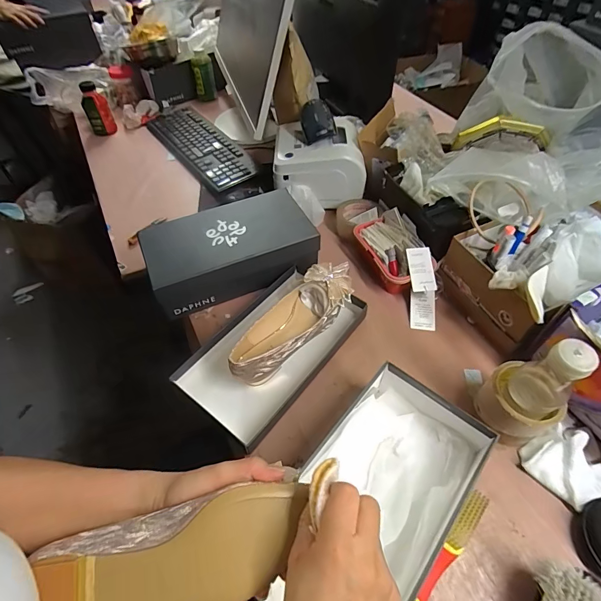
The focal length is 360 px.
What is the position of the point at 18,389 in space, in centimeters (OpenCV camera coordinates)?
(-104.3, 33.0, 134.1)

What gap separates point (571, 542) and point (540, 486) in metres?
0.061

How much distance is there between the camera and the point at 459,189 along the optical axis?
2.122 feet

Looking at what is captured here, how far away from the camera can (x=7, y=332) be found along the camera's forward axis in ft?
4.779

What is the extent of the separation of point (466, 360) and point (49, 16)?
1.432 m

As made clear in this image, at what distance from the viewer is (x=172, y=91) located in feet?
3.682

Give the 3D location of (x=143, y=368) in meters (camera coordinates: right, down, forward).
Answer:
(-0.627, 0.272, 1.442)

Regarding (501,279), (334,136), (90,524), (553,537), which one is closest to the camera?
(90,524)

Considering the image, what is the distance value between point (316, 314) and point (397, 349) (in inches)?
6.34

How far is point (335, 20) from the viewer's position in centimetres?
85.1

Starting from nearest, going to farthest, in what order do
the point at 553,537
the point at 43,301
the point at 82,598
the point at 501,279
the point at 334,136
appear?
the point at 82,598 < the point at 553,537 < the point at 501,279 < the point at 334,136 < the point at 43,301

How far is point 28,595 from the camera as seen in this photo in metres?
0.222

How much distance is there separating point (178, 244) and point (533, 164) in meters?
0.599

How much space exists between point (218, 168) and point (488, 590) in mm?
894

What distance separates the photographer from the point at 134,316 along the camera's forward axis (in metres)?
1.500

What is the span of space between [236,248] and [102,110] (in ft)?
2.167

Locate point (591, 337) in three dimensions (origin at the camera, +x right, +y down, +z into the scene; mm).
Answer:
(355, 45, 443)

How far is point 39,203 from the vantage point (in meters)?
1.313

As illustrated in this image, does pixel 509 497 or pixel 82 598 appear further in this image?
pixel 509 497

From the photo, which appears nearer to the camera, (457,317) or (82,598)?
(82,598)

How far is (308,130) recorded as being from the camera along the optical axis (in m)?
0.748

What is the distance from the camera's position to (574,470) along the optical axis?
452 mm
